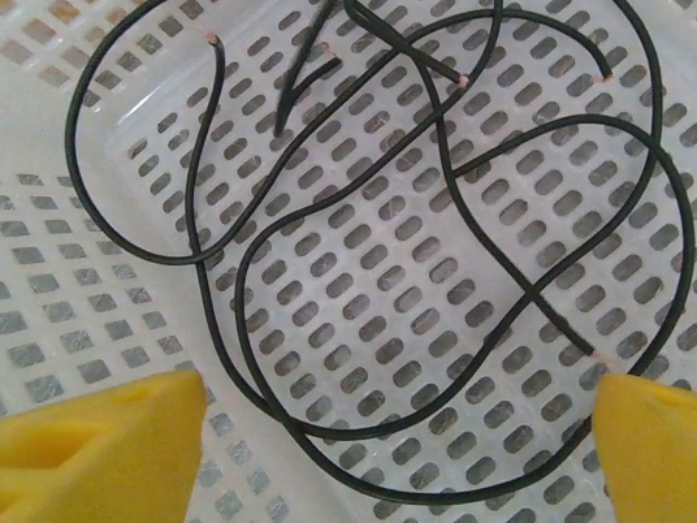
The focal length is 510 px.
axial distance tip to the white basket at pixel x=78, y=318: 0.050 metres.
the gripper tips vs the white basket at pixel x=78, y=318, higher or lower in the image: Lower.
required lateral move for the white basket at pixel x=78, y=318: Left.
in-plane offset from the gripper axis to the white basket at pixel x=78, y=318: Left: 0.095 metres, down: 0.022 metres.
